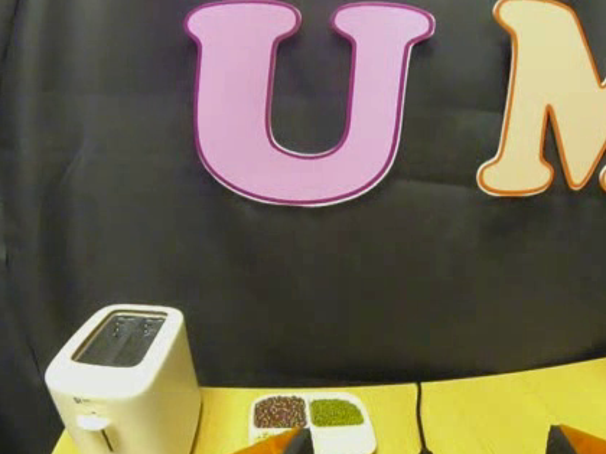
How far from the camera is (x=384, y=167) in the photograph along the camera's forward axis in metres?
0.563

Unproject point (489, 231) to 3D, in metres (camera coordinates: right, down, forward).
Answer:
(0.252, 0.007, 0.587)

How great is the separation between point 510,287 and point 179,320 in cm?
46.1

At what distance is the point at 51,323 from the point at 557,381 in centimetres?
80.1

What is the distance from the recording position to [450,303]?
2.036ft

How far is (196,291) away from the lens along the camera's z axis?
0.626 meters

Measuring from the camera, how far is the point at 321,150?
1.843 ft

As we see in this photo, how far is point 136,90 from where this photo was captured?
552 mm

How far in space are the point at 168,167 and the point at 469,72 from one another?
0.408m

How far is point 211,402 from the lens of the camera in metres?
0.610

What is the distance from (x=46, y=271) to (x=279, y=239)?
1.178 feet

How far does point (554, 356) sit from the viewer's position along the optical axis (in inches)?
25.81

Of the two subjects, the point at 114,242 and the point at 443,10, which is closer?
the point at 443,10

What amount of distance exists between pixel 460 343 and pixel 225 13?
0.616m

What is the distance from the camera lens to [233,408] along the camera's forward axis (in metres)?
0.596

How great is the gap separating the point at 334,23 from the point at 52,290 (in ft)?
1.858

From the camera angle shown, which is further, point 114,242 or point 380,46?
point 114,242

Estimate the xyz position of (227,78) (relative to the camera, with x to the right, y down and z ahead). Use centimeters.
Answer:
(-10.2, -20.4, 53.9)

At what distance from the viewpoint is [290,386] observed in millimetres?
667

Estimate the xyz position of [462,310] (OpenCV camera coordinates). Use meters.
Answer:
(0.226, 0.139, 0.625)

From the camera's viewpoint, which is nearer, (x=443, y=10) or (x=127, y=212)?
(x=443, y=10)
